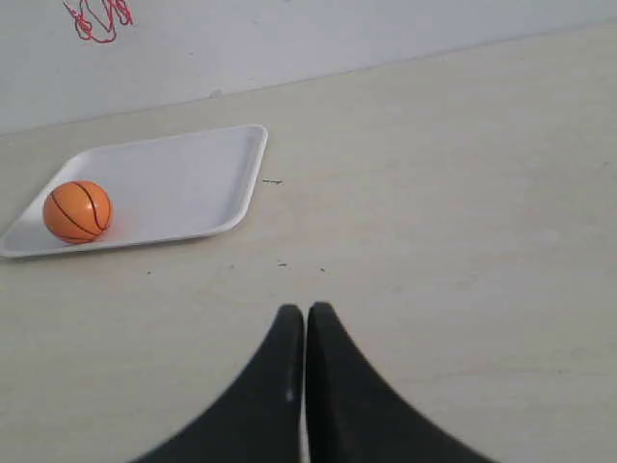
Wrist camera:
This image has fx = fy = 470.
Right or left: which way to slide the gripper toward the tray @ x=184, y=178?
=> Easy: left.
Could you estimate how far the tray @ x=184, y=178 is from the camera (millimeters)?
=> Around 515mm.
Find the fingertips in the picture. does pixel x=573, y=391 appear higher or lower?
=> In the picture, pixel x=573, y=391 appears lower than the fingertips.
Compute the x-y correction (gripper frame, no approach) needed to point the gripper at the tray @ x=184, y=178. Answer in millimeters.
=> You'd move 128mm left and 74mm down.
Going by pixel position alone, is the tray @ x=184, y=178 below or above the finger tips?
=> In the picture, the tray @ x=184, y=178 is above the finger tips.
